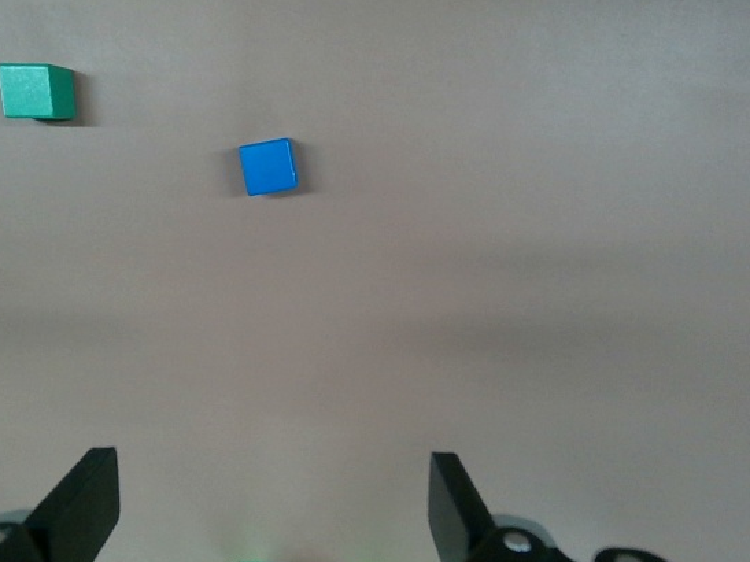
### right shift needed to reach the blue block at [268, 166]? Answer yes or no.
No

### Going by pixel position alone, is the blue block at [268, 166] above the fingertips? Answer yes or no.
Yes

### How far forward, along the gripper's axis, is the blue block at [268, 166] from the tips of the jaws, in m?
0.373 metres

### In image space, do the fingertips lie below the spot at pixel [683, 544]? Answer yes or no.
No

